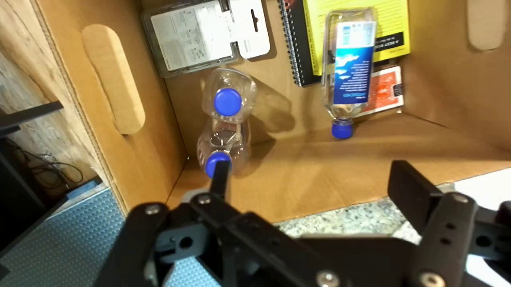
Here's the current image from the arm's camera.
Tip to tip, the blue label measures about 10.3cm.
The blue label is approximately 4.9cm in width.
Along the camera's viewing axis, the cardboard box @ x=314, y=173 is 35.6cm out.
